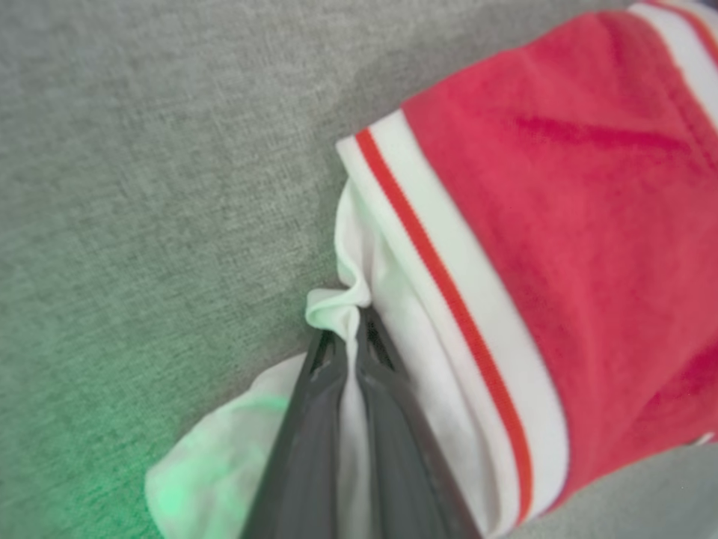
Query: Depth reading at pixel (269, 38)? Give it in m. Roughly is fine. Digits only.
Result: 0.09
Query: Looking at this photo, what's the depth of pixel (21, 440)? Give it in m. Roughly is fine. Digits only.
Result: 0.09
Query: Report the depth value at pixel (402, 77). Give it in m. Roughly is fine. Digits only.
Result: 0.10
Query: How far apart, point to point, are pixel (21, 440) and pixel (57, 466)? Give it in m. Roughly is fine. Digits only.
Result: 0.01
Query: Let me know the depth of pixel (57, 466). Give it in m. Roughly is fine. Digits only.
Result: 0.09
